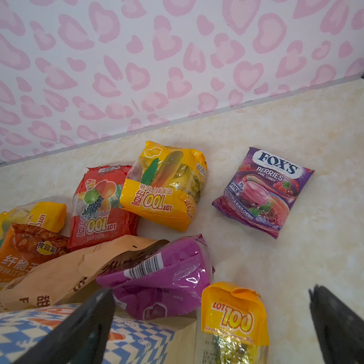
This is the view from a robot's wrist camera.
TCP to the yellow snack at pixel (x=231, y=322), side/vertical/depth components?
right by 22 millimeters, down by 116 millimeters, forward by 59 millimeters
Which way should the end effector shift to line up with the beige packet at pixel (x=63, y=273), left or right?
left
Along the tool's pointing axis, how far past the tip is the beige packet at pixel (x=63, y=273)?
approx. 163 millimeters
